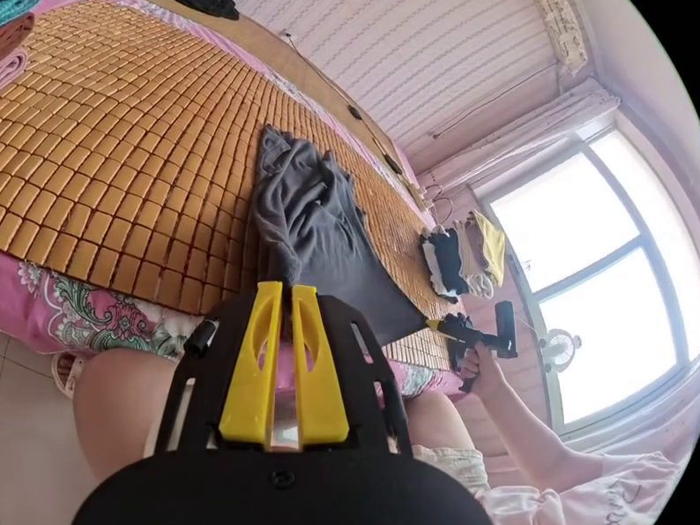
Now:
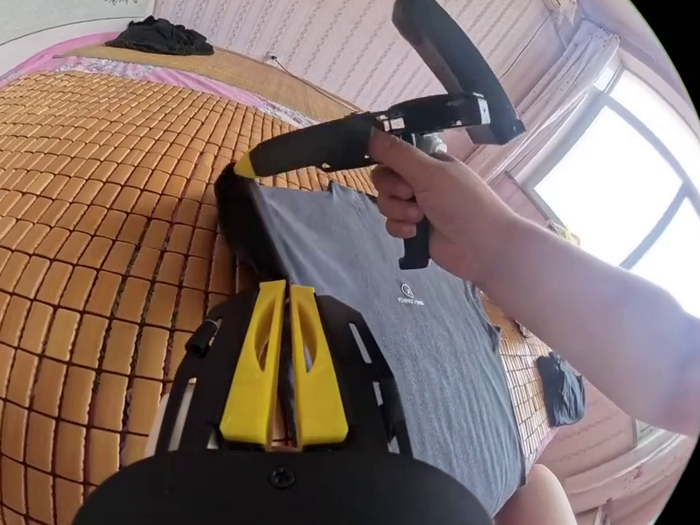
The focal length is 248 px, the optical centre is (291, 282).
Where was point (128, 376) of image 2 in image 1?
[180, 167]
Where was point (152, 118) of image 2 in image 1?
[195, 62]
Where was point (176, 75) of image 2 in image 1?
[209, 33]
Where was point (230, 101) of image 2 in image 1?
[245, 64]
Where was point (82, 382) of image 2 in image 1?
[156, 162]
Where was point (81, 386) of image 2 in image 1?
[155, 163]
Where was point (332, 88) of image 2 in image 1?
[331, 74]
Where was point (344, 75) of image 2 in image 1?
[345, 65]
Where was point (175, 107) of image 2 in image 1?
[209, 58]
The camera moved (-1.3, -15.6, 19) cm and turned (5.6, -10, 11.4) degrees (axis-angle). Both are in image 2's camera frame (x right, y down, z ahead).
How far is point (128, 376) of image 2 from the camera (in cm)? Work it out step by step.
Match in image 1: (180, 167)
Lens distortion: too large to triangulate
Depth by eye ≈ 13.4 cm
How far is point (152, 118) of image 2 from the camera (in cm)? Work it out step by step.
Match in image 1: (195, 62)
Lens distortion: too large to triangulate
Depth by eye ≈ 31.1 cm
